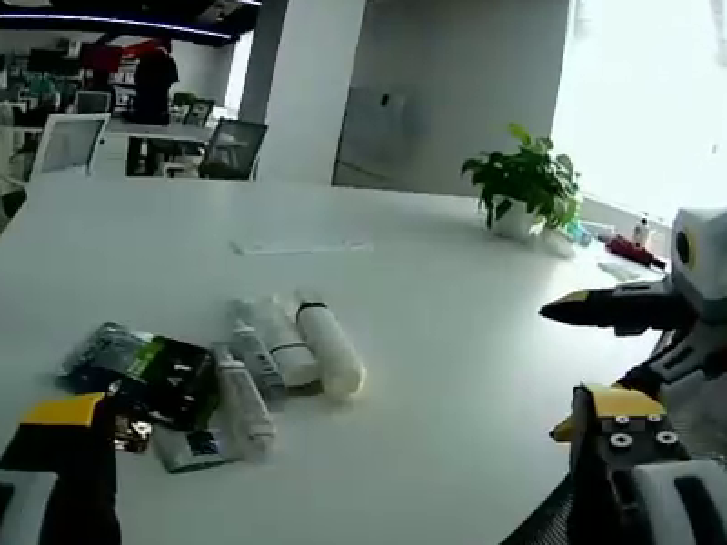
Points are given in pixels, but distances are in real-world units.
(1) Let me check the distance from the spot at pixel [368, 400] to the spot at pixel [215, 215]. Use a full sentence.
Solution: Measured point to point, the spot at pixel [368, 400] and the spot at pixel [215, 215] are 60.3 centimetres apart.
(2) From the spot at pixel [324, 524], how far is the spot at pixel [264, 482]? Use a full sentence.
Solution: The spot at pixel [324, 524] and the spot at pixel [264, 482] sit about 5.6 centimetres from each other.
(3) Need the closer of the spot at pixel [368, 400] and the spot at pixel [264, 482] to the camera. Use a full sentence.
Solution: Comparing how far the spot at pixel [368, 400] and the spot at pixel [264, 482] are from the camera, the nearer is the spot at pixel [264, 482].
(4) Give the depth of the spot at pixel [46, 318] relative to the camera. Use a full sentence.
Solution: The spot at pixel [46, 318] has a depth from the camera of 32.9 centimetres.
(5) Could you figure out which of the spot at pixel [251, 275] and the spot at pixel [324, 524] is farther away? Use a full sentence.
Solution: Out of the spot at pixel [251, 275] and the spot at pixel [324, 524], the one further from the camera is the spot at pixel [251, 275].
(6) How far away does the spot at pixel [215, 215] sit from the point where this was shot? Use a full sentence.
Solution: The z-distance from the camera to the spot at pixel [215, 215] is 80.2 centimetres.
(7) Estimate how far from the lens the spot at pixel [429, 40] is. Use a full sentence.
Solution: Relative to the camera, the spot at pixel [429, 40] sits at a depth of 311.2 centimetres.
